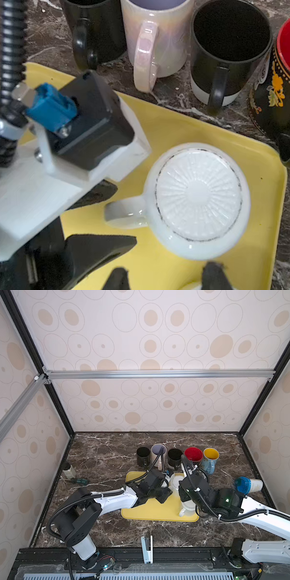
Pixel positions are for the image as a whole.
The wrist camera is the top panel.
(1) Let me know whether the blue connector seen at (51, 108) exceeds 3.9 centimetres in width.
Solution: no
(2) Along the viewing direction, how far away is the blue connector seen at (51, 108) in cm? Roughly is fine.
Solution: 11 centimetres
(3) What's the range from the camera to the white bracket seen at (34, 202) in cm? Roughly is fine.
Solution: 13 centimetres
